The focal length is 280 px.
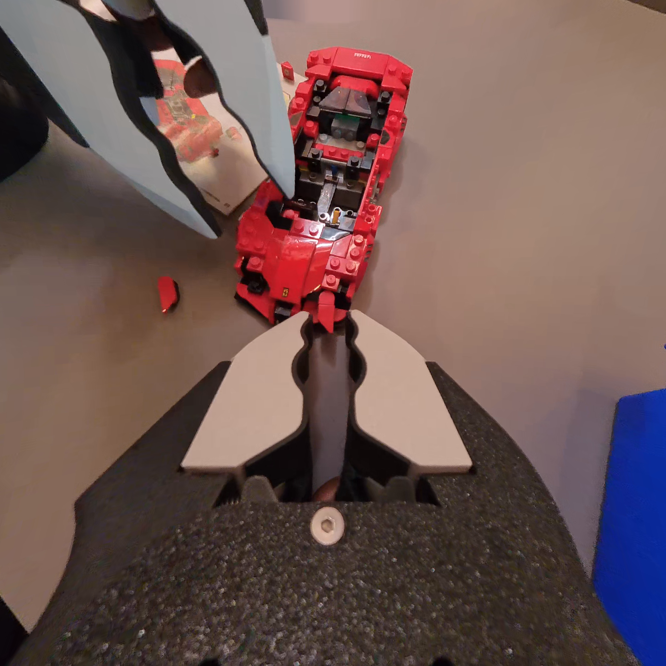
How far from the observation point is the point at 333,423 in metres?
0.141

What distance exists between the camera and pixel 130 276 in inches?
6.51

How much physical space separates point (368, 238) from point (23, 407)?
0.198m

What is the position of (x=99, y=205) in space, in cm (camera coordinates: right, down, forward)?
(-15.1, -8.2, 18.0)

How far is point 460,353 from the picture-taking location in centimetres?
15.0

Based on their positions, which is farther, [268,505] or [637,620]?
[637,620]

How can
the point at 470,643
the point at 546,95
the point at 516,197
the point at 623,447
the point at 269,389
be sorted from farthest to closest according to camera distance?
1. the point at 546,95
2. the point at 516,197
3. the point at 623,447
4. the point at 269,389
5. the point at 470,643

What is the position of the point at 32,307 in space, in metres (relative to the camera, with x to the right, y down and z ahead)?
(-0.172, -0.015, 0.160)

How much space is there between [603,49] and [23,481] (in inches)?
18.55

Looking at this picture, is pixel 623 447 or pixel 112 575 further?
pixel 623 447

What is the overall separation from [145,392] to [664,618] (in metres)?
0.220

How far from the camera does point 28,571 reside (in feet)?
0.403

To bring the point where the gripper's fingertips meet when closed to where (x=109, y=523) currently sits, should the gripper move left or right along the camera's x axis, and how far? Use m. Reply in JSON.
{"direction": "left", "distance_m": 0.041}

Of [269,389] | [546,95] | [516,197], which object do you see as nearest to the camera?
[269,389]

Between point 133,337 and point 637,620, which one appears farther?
point 133,337

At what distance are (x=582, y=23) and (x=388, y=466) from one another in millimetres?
378

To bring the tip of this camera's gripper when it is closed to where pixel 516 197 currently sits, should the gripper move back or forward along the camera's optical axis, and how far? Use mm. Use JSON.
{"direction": "forward", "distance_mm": 35}

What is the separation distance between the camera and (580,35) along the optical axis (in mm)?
223

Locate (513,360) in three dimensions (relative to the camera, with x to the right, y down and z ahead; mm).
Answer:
(96, 15, 149)

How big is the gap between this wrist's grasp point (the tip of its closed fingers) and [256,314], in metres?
0.044

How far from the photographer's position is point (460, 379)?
14.7 centimetres

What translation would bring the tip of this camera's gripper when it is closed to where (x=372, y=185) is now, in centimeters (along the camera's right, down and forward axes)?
(2.4, -7.3, 1.1)

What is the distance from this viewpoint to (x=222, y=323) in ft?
0.514

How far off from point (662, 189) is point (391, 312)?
0.197 metres

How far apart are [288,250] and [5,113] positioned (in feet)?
0.719

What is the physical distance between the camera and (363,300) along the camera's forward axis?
160mm

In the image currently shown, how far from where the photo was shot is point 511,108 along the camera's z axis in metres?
0.201
